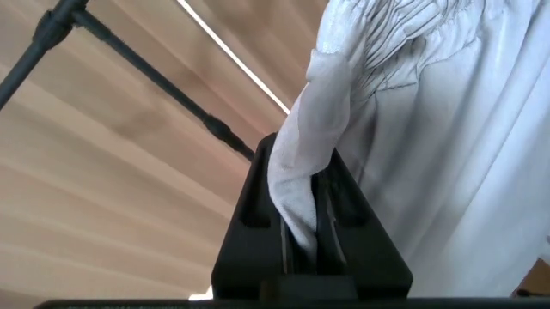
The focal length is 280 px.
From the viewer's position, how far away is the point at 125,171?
856 millimetres

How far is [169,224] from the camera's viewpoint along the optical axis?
1.011m

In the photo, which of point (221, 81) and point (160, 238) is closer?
point (221, 81)

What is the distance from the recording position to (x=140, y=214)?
3.134ft

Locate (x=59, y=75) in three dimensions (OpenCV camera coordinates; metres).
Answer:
(-0.510, -0.192, 0.664)

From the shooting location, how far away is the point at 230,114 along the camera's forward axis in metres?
0.823

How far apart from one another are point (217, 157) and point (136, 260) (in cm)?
56.4

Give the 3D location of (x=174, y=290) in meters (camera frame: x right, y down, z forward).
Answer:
(-0.431, 0.610, 1.233)

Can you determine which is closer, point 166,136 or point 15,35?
point 15,35

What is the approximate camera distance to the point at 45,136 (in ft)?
2.433

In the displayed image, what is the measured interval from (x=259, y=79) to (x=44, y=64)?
52.0 cm

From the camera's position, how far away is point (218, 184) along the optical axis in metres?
0.962

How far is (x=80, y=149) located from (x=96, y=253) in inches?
17.84

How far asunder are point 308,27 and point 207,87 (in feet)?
1.038

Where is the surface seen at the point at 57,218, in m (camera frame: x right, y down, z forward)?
(-0.700, 0.210, 0.898)

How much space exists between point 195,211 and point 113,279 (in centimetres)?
47.4

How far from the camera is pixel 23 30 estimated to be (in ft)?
2.008

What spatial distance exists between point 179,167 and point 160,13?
0.450 meters

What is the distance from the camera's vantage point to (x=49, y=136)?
74.5 cm

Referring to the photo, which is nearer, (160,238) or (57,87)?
(57,87)

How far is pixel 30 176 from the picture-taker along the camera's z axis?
0.801m
